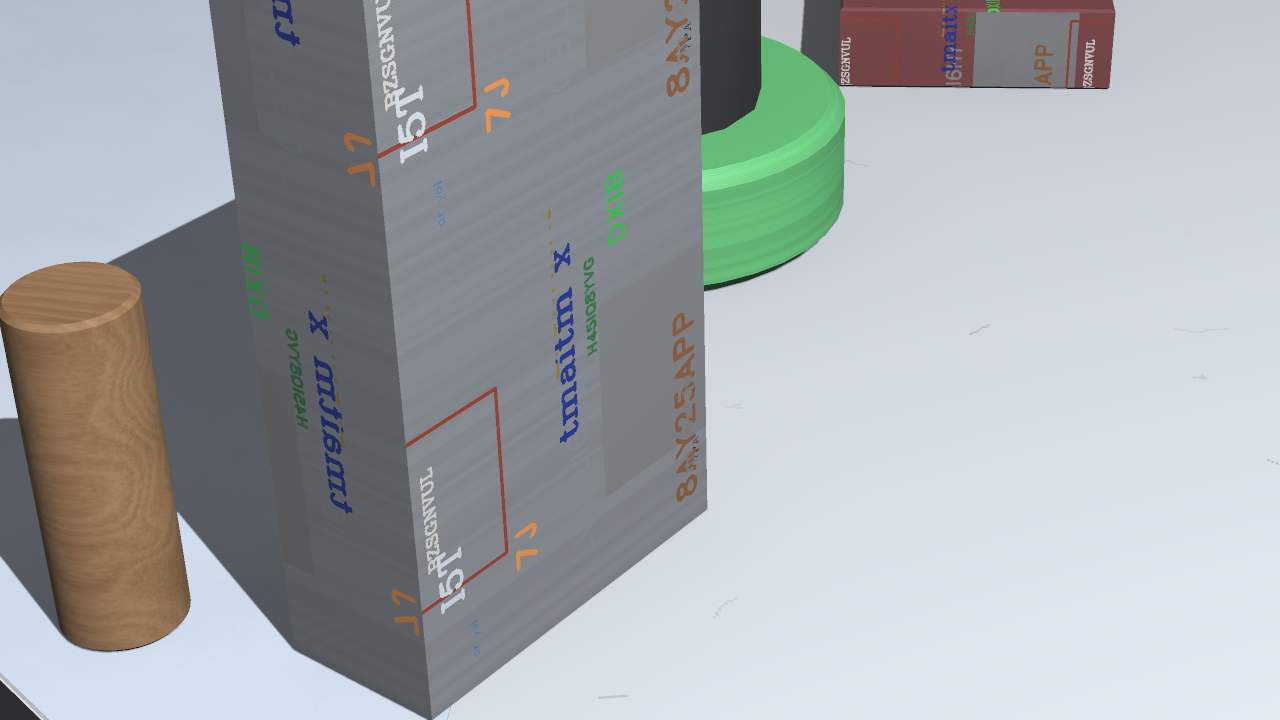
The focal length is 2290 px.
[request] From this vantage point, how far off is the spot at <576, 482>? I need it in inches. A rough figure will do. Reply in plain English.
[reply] The distance between the camera and the spot at <576, 482> comes out to 18in.
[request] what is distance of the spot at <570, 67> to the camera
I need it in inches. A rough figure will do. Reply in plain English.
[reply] From where the picture was taken, the spot at <570, 67> is about 17in away.
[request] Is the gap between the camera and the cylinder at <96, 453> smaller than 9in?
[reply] Nope
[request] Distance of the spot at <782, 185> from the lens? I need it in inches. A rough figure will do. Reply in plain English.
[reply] The distance between the lens and the spot at <782, 185> is 23in.
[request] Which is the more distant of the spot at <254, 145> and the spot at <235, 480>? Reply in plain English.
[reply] Depth comparison of the spot at <254, 145> and the spot at <235, 480>: the farther is the spot at <235, 480>.
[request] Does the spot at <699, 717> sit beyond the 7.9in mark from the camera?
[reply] Yep
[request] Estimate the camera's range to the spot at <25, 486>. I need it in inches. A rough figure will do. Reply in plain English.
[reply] The spot at <25, 486> has a depth from the camera of 21in.
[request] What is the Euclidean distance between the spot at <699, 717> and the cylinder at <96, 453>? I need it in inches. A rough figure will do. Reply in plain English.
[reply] distance from the spot at <699, 717> to the cylinder at <96, 453> is roughly 5in
